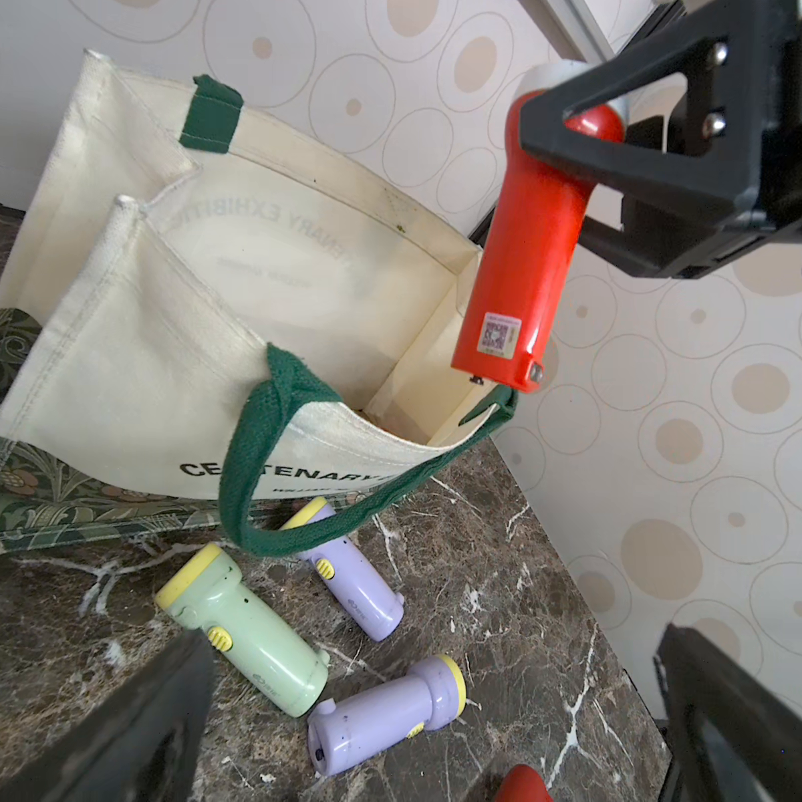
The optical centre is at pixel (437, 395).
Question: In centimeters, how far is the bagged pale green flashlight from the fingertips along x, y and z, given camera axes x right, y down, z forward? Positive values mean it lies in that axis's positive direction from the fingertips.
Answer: [-14.2, 6.4, 18.5]

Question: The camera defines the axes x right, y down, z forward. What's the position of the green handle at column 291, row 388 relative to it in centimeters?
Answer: [-5.5, -0.4, 17.3]

